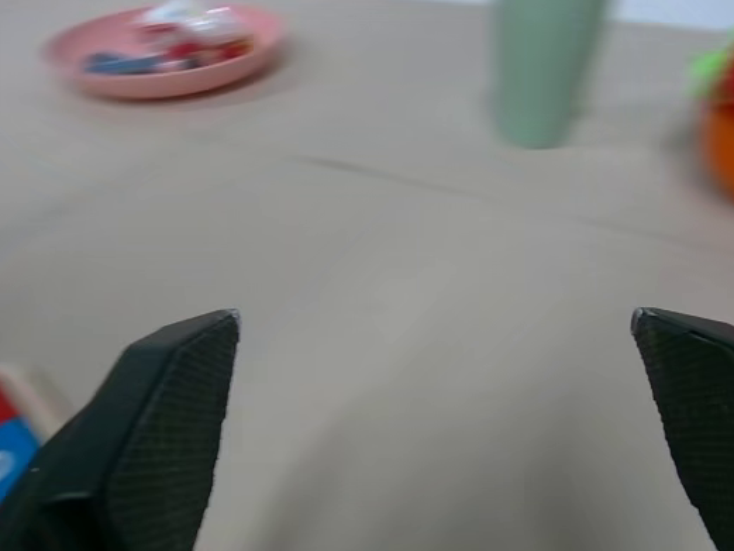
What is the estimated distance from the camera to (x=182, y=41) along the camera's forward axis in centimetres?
48.1

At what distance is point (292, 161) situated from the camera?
347mm

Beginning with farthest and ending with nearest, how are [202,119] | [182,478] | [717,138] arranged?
[202,119] → [717,138] → [182,478]

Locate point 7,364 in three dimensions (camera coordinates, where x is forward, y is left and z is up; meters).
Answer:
(0.221, 0.141, -0.035)

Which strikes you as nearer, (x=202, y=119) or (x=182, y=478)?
(x=182, y=478)

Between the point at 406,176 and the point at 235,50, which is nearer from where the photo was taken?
the point at 406,176

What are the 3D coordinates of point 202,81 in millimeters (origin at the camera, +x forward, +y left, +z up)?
(435, 128, 152)

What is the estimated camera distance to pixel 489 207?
297mm

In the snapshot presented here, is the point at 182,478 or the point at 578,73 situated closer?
the point at 182,478

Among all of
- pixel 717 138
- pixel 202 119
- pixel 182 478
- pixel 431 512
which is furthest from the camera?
pixel 202 119

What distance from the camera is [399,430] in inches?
7.58

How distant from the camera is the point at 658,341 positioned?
0.092 metres

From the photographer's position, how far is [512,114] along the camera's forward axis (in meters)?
0.361

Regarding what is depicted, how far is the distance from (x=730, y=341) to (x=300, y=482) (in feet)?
0.455

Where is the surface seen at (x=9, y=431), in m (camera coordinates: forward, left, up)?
(0.189, 0.120, -0.052)

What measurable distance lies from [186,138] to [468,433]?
0.287 meters

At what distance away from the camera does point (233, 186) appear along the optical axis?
0.327 m

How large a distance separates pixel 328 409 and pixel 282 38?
16.93 inches

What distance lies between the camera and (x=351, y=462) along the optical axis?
18.4 cm

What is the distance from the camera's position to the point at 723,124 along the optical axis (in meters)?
0.285

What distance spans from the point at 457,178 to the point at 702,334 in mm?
251

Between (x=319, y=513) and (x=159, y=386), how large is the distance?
4.66 inches

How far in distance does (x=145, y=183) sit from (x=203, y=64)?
186 millimetres
